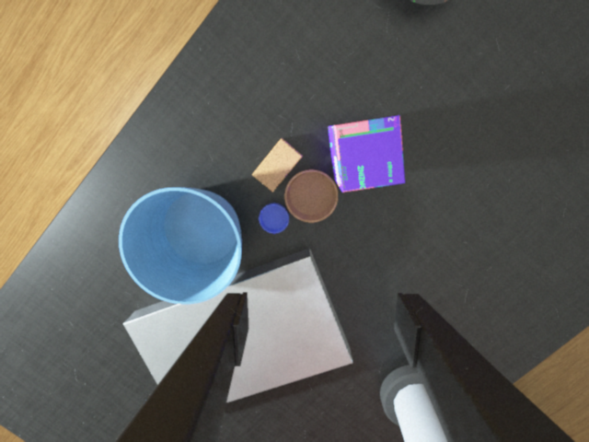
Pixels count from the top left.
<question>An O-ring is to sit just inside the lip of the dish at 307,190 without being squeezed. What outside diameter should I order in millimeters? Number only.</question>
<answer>57</answer>
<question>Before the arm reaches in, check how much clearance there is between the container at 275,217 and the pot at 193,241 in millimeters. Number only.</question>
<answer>24</answer>
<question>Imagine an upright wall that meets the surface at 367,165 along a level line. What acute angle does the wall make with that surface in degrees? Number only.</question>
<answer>90</answer>
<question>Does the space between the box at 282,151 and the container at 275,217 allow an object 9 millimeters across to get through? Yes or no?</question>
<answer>Yes.</answer>
